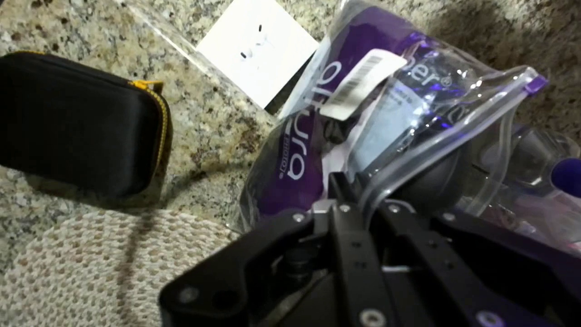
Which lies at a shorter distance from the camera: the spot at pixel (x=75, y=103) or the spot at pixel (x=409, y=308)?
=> the spot at pixel (x=409, y=308)
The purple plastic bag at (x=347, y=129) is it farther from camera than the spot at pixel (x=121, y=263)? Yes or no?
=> no
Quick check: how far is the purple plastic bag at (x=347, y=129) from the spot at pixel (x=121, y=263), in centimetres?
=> 30.8 centimeters
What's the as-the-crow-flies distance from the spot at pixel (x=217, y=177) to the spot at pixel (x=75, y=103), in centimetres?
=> 13.2 centimeters
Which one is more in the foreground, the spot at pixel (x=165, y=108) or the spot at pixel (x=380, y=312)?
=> the spot at pixel (x=380, y=312)
